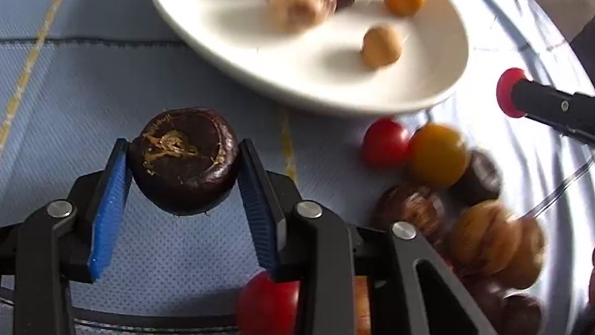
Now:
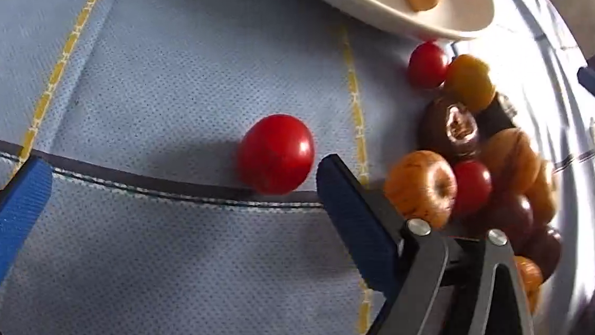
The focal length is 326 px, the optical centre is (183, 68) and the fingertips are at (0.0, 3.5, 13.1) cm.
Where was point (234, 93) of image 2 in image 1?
[151, 214]
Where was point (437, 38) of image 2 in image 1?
[393, 115]
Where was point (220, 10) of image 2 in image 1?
[139, 112]
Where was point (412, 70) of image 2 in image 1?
[365, 154]
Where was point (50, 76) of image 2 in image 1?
out of view
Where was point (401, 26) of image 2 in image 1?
[347, 114]
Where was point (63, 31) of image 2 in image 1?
out of view
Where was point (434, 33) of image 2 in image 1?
[386, 112]
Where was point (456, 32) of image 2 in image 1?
[418, 104]
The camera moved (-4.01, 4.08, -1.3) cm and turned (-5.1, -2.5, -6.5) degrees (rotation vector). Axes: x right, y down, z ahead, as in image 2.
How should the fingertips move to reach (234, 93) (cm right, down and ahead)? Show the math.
In image 1: (151, 214)
Lens distortion: too large to triangulate
Estimated depth: about 15.7 cm
Right of the camera = (x - centre x) * depth / focal length = (234 - 183) * 15.7 / 326 = 2.5 cm
Down from the camera = (y - centre y) * depth / focal length = (93 - 68) * 15.7 / 326 = 1.2 cm
Offset = (right, down, depth) - fingertips = (2.5, 1.2, 15.7) - (0.0, 3.5, 13.1) = (2.5, -2.3, 2.6) cm
Is that point where the fingertips would close? no
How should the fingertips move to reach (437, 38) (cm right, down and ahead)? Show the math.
In image 1: (393, 115)
Lens distortion: too large to triangulate
Estimated depth: about 14.8 cm
Right of the camera: about 15.0 cm
Down from the camera: about -1.7 cm
Offset = (right, down, depth) - fingertips = (15.0, -1.7, 14.8) - (0.0, 3.5, 13.1) = (15.0, -5.2, 1.7) cm
Is that point where the fingertips would close? no
